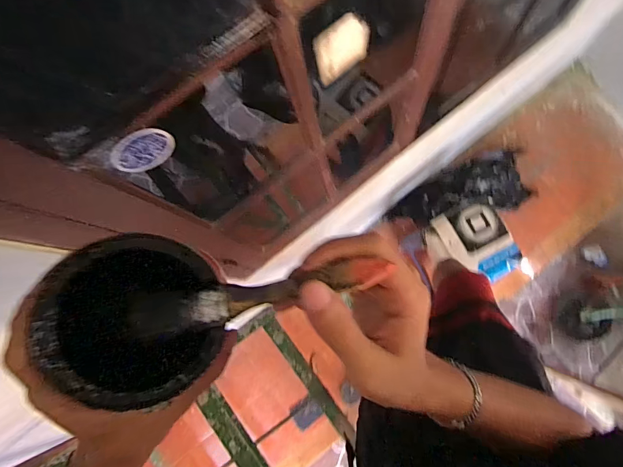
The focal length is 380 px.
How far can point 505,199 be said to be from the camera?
191.5 cm

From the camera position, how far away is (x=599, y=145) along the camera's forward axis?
1.891m

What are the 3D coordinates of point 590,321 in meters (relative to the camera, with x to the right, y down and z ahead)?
(1.433, 0.450, 1.770)

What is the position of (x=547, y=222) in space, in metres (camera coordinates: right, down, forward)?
(1.259, -0.057, 1.869)

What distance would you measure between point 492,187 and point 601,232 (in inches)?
25.11

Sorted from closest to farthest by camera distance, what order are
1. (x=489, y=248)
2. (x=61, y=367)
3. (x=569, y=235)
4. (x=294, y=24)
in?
(x=61, y=367) → (x=294, y=24) → (x=489, y=248) → (x=569, y=235)

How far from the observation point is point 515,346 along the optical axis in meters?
0.552

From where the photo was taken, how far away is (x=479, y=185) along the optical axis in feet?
6.341

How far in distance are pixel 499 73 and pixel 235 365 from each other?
5.719 ft

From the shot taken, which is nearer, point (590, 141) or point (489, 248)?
point (489, 248)

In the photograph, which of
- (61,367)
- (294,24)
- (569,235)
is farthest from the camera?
(569,235)

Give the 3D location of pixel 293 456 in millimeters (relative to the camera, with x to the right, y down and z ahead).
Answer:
(-75, 1058, 1797)

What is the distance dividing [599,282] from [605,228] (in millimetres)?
309

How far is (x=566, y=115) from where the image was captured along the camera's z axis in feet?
6.375

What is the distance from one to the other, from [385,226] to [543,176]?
897 mm

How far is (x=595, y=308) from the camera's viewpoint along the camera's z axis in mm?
1772

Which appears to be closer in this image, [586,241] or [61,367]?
[61,367]

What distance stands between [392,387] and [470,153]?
2003mm

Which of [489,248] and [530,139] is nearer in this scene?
[489,248]

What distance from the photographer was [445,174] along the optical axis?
1960 mm

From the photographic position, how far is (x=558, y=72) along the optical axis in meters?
1.924

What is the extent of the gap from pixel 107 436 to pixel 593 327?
218.7 centimetres

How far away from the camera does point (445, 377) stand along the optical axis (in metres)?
0.261
